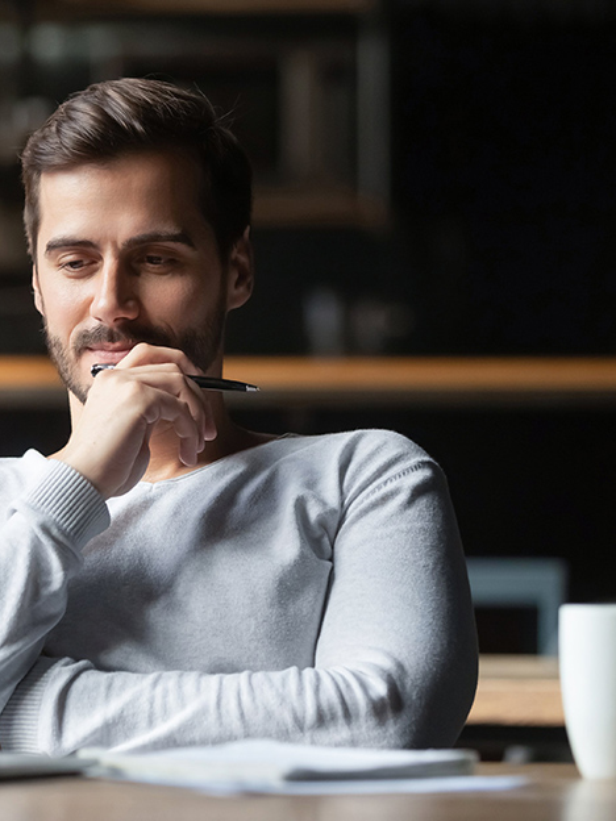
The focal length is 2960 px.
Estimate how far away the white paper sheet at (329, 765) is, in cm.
180.1
